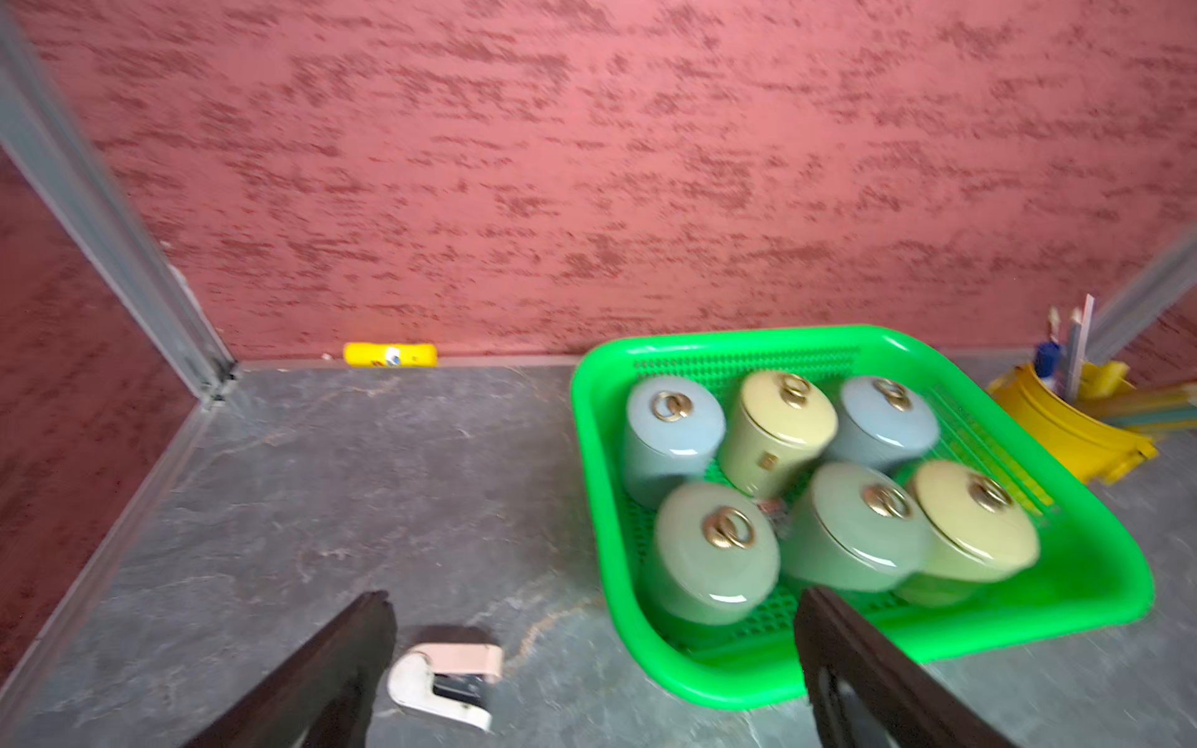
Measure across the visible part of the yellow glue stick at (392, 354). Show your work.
Physical span ≈ 10.4 cm
Edge pixels: (343, 354), (436, 354)
Span in pixels = 436 - 343 = 93 px
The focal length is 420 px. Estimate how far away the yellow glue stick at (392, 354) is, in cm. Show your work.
Depth = focal length * physical span / span in pixels = 420 * 10.4 / 93 = 47.0 cm
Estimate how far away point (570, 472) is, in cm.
40.5
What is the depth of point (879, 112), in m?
0.393
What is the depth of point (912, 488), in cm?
32.0
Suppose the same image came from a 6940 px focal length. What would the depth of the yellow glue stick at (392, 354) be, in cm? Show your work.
Depth = focal length * physical span / span in pixels = 6940 * 10.4 / 93 = 776.1 cm
